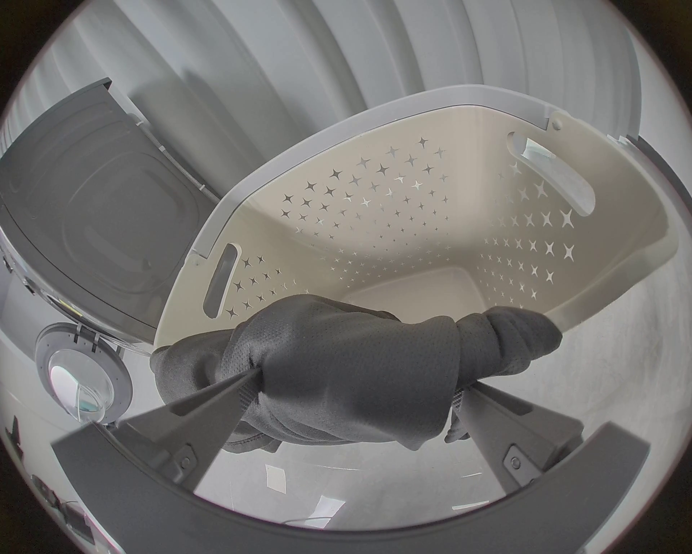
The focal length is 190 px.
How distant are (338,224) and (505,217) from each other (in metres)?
0.25

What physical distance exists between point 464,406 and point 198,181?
679 mm

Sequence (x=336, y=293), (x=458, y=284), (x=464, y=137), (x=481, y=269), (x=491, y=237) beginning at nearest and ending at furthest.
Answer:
(x=464, y=137) < (x=491, y=237) < (x=481, y=269) < (x=458, y=284) < (x=336, y=293)

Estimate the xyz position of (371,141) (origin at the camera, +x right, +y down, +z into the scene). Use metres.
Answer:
(0.031, -0.167, 0.202)

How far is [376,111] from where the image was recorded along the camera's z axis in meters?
0.18

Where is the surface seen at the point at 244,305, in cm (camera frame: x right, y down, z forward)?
(-14.0, 4.1, 23.9)

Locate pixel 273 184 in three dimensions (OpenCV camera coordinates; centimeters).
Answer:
(-10.6, -13.2, 24.4)

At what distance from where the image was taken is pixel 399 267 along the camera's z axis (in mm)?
406

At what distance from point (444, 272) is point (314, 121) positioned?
1.782ft

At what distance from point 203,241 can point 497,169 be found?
374mm

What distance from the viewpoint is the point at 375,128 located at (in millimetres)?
189

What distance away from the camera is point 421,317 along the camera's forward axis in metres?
0.39

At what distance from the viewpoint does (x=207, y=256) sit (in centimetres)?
20.4

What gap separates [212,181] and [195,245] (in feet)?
1.47

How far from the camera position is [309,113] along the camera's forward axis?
1.392 ft

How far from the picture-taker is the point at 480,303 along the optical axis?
0.34 meters

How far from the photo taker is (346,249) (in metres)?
0.36

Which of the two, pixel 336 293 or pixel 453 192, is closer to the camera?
pixel 453 192

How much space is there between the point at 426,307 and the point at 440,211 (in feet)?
0.69

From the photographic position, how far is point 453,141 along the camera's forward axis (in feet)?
0.61

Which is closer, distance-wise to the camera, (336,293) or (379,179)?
(379,179)

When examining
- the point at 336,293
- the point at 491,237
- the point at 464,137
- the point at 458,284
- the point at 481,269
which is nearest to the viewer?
the point at 464,137

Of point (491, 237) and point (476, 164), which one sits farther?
point (491, 237)
